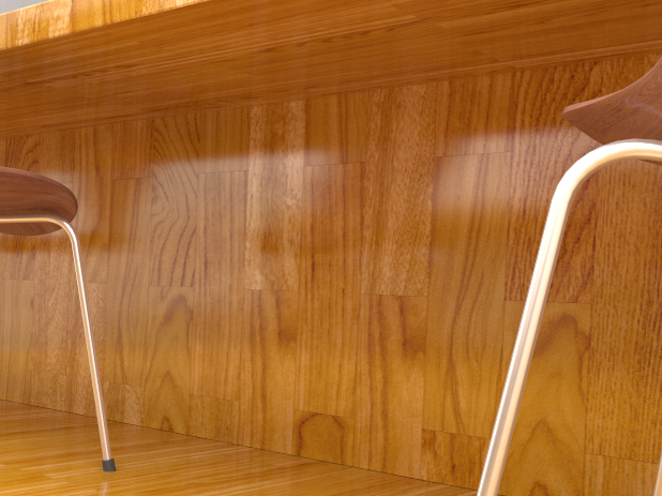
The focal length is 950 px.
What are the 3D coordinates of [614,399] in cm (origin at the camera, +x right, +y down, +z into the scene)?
(34, 18, 117)

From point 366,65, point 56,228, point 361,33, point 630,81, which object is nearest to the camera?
point 361,33

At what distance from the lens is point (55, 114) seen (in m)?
1.69

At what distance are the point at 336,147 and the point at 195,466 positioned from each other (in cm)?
52

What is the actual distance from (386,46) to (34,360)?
1.10 meters

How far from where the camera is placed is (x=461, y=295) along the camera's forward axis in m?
1.31

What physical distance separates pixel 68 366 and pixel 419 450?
813 millimetres

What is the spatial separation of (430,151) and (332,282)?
0.25m

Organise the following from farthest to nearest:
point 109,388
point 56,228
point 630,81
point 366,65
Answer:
1. point 109,388
2. point 56,228
3. point 366,65
4. point 630,81

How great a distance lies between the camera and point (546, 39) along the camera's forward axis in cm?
112

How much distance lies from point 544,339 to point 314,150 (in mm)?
473

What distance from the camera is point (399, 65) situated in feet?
4.15

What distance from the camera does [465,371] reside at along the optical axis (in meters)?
1.30

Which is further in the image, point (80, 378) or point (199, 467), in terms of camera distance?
point (80, 378)

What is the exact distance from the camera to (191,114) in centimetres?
165

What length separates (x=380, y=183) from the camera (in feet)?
4.61

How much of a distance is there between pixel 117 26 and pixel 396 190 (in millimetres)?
476

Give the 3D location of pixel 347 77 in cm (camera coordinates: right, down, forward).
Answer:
(2, -24, 134)

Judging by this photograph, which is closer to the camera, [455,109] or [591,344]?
[591,344]

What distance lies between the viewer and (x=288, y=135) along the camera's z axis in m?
1.52

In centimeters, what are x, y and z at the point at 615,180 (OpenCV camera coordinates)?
(35, -8, 119)

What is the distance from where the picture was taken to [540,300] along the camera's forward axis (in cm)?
59

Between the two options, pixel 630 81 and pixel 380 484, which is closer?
pixel 630 81
